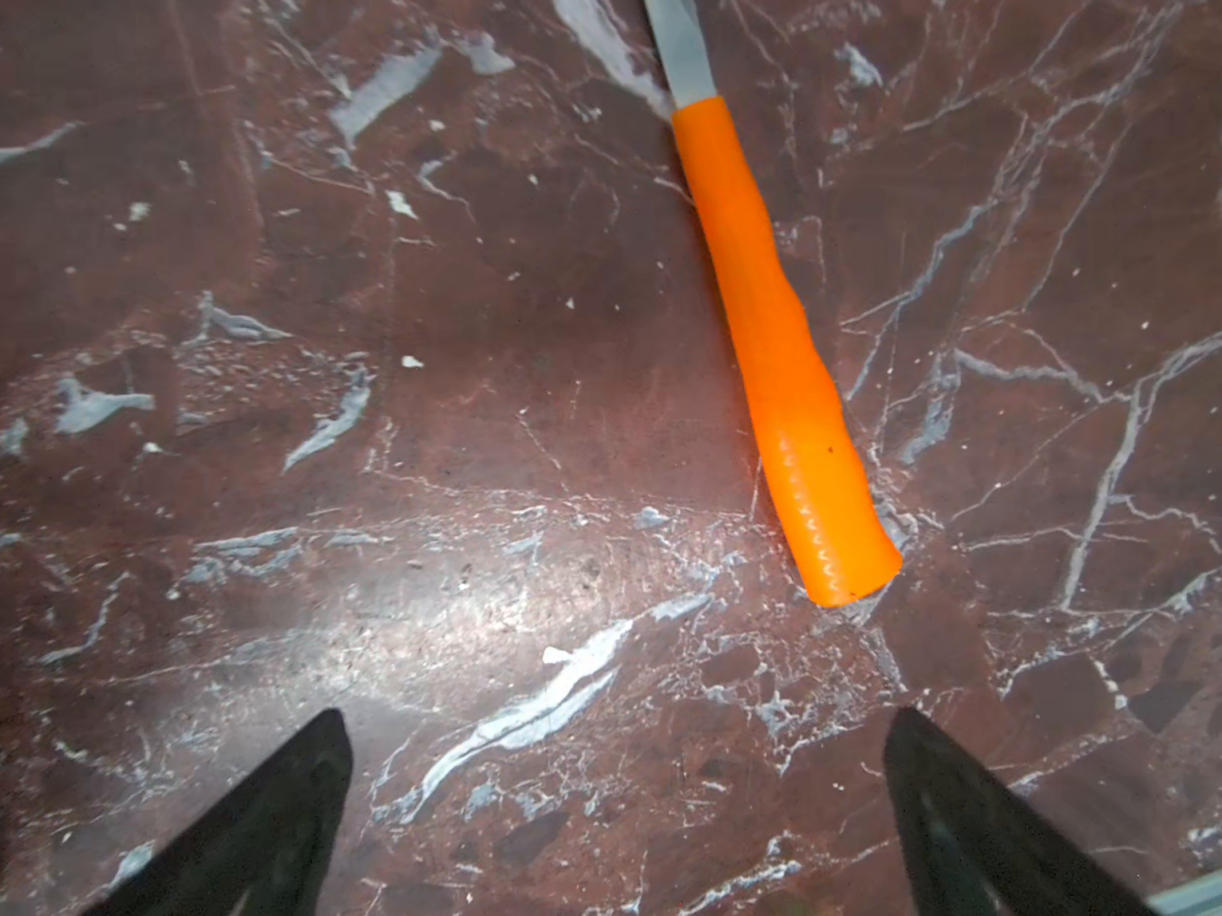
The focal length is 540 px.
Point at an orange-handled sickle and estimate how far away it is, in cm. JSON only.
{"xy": [816, 479], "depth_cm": 15.9}
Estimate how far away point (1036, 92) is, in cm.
16.6
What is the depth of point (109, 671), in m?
0.16
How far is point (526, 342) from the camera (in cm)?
16.0
